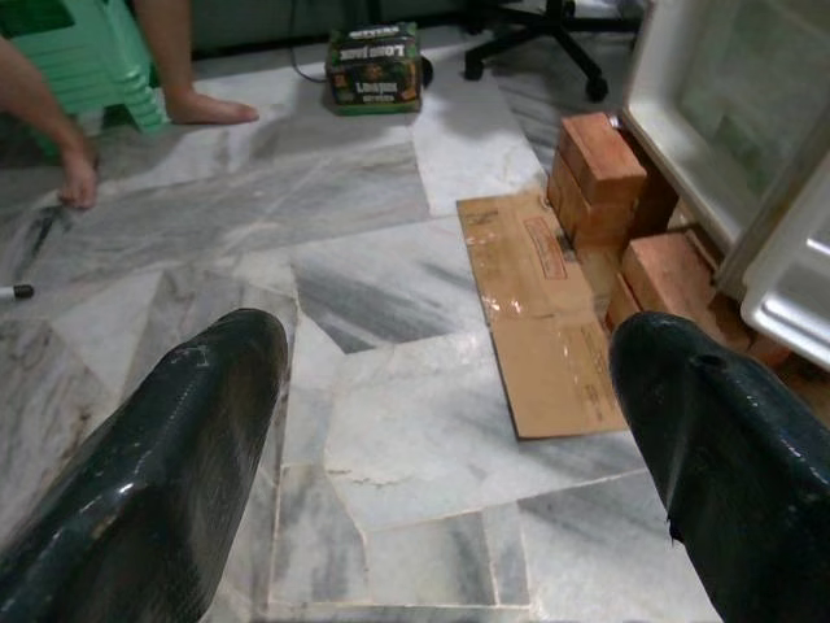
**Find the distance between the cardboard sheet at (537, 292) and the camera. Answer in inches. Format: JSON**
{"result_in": 40.2}

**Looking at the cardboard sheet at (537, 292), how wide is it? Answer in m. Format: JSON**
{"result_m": 0.209}

